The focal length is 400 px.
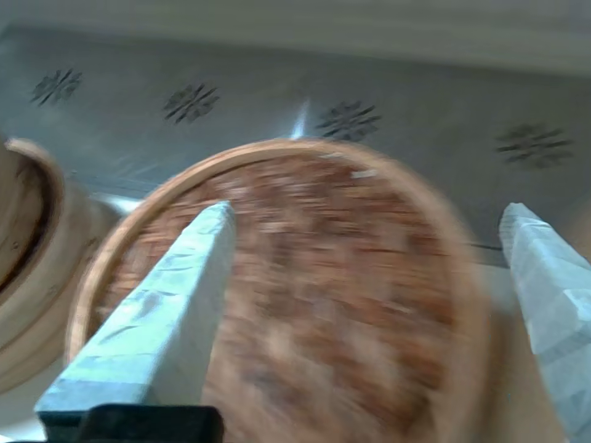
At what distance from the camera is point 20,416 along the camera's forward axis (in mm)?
404

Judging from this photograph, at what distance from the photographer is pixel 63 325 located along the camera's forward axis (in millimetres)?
411

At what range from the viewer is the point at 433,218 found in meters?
0.287

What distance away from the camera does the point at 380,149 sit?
0.527 metres

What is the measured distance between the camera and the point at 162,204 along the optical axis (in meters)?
0.362
